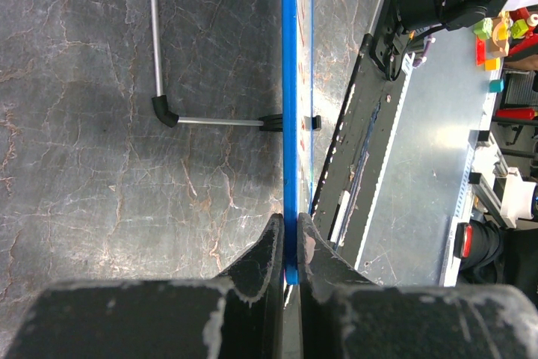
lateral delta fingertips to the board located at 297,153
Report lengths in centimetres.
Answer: 0.3 cm to the right.
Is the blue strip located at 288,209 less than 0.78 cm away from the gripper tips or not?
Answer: Nope.
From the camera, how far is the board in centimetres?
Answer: It's roughly 12.9 cm from the lens.
